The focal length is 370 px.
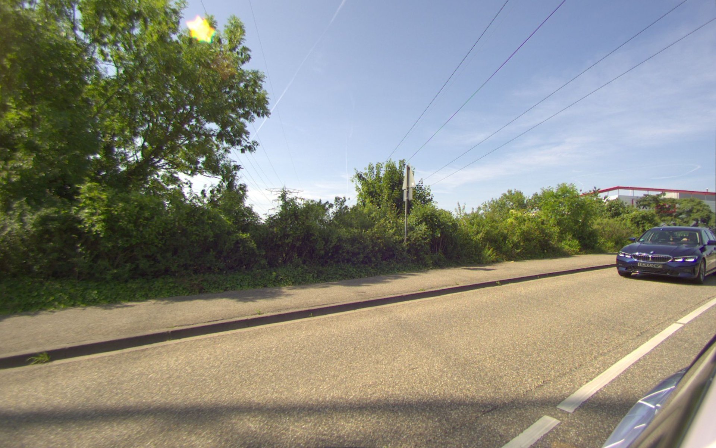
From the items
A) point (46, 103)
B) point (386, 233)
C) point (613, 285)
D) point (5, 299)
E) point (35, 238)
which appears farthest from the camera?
point (386, 233)

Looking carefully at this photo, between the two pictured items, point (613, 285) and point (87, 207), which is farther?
point (613, 285)

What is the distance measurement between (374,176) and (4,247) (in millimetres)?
20148

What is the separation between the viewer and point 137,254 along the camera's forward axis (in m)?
6.78

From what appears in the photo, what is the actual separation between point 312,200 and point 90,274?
4.76 metres

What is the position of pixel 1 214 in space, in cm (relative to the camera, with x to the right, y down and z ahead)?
(-603, -8, 634)

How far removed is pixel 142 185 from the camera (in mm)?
10159

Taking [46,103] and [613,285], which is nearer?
[46,103]

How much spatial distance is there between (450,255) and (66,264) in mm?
10246

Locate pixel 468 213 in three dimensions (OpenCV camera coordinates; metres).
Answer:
(4.57, -0.23, 14.73)

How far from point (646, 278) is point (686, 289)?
178 centimetres

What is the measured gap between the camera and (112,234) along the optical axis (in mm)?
6594

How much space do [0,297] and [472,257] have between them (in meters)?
11.9

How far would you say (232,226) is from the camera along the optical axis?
855 cm

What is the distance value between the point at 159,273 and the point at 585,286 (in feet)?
30.6

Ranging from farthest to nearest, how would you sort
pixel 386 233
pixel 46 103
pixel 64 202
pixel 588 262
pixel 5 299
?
pixel 588 262 > pixel 386 233 > pixel 64 202 > pixel 46 103 > pixel 5 299

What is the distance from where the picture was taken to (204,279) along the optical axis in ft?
23.3

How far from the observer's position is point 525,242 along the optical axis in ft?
51.9

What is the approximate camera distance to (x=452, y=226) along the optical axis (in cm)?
1195

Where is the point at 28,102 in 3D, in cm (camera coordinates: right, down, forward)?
(-653, -226, 746)

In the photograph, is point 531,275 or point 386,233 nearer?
point 531,275

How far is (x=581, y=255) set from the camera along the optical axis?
16752 mm

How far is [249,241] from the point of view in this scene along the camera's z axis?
822 cm
